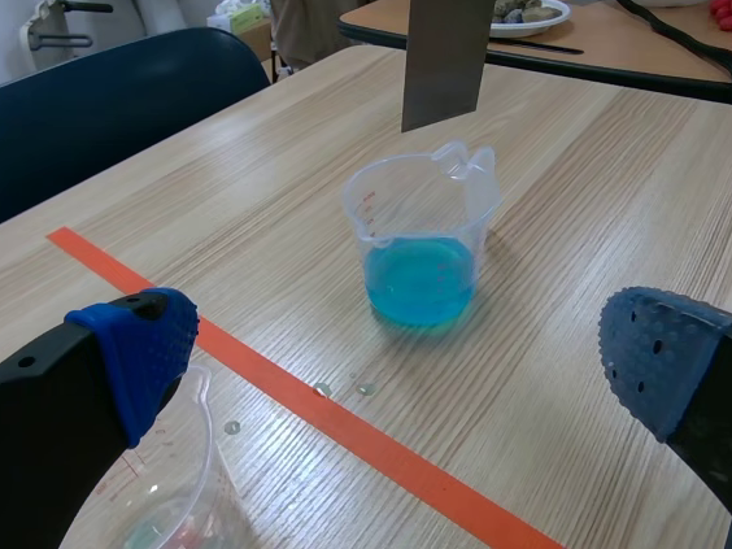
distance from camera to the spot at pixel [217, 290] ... 15.4 inches
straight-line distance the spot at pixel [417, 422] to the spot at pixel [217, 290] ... 7.5 inches
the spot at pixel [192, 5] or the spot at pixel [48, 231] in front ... the spot at pixel [48, 231]
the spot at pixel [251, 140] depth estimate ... 22.8 inches
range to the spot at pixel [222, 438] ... 11.5 inches
